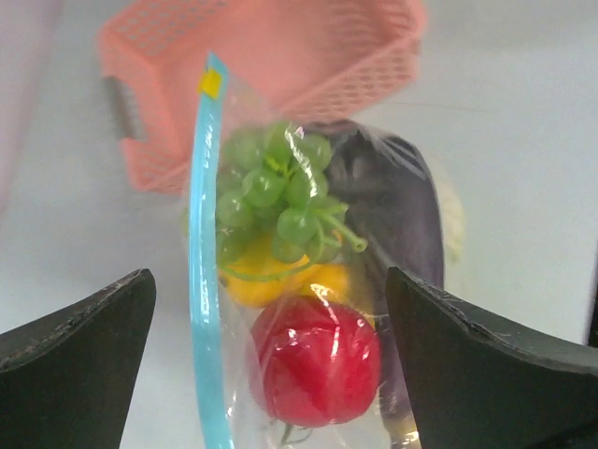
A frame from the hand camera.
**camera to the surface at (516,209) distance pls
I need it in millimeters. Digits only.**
347

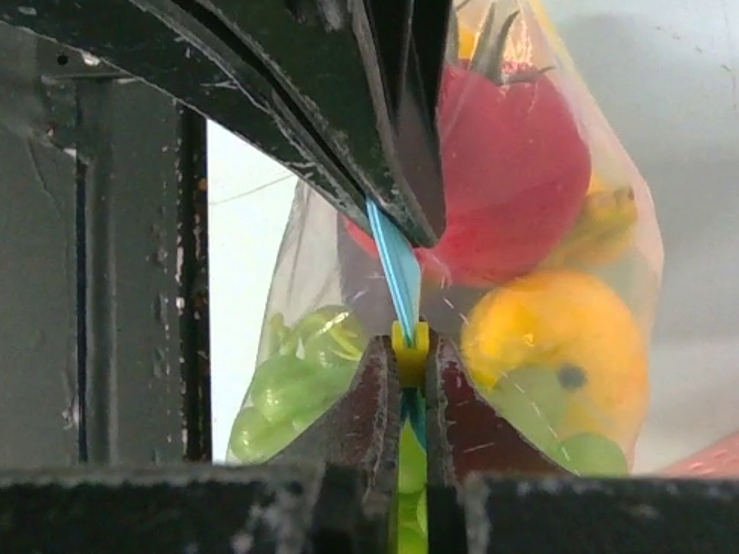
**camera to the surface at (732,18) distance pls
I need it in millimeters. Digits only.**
367

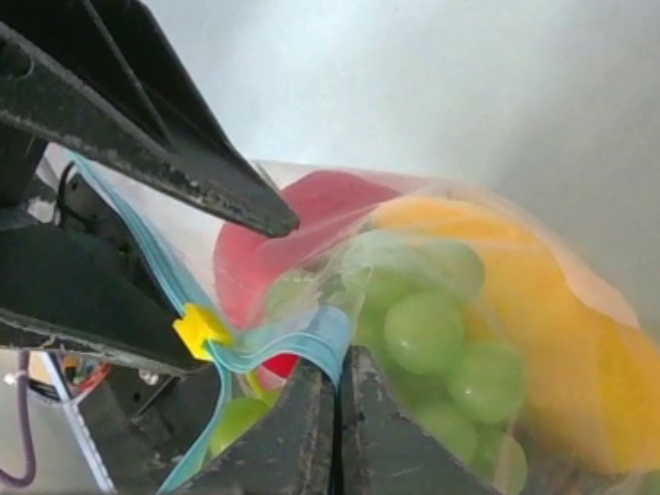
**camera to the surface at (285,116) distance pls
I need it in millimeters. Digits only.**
522

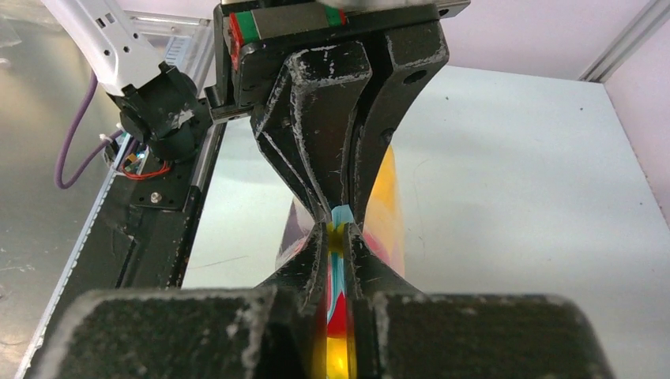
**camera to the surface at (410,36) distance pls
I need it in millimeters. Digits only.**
97

